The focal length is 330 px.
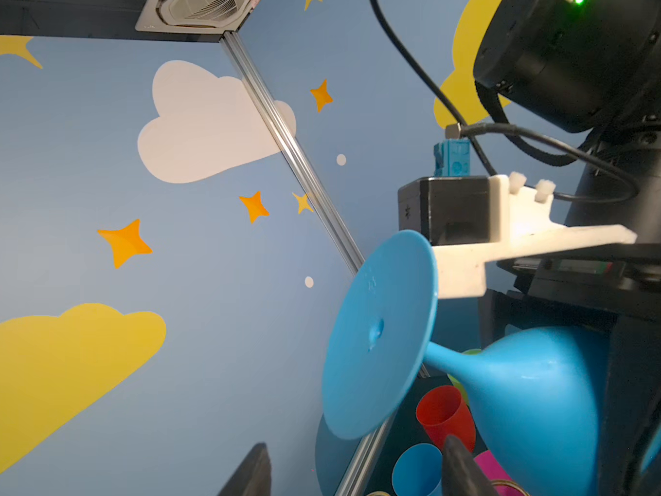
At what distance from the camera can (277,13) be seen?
0.723 meters

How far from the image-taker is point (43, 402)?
39.3cm

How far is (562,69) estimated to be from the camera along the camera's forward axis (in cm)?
14.3

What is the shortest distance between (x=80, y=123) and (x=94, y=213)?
132 mm

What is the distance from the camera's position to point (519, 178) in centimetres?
11.9

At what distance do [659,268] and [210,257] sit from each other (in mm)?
587

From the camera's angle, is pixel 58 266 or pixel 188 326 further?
pixel 188 326

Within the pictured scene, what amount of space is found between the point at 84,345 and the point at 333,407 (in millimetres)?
439

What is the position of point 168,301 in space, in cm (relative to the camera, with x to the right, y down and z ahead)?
(-24.7, 7.9, 52.3)

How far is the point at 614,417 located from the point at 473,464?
2.90 inches

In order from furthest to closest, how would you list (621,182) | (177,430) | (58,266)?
(177,430)
(58,266)
(621,182)

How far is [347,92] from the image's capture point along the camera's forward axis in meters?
0.713

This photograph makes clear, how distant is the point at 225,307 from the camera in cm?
58.5

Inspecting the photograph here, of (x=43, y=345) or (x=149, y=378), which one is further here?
(x=149, y=378)

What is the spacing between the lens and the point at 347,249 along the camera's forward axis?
85.5cm

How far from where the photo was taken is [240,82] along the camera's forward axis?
0.784 meters

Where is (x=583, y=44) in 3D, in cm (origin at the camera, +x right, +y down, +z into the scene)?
(10.7, -7.9, 13.5)

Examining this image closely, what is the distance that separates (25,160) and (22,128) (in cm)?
4.3

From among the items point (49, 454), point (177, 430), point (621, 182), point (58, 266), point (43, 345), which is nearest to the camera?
point (621, 182)

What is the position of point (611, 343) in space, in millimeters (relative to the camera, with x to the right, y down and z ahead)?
(106, 33, 113)

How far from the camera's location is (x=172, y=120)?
0.629m

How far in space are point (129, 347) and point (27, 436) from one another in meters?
0.126

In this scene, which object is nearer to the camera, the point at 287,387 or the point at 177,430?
the point at 177,430
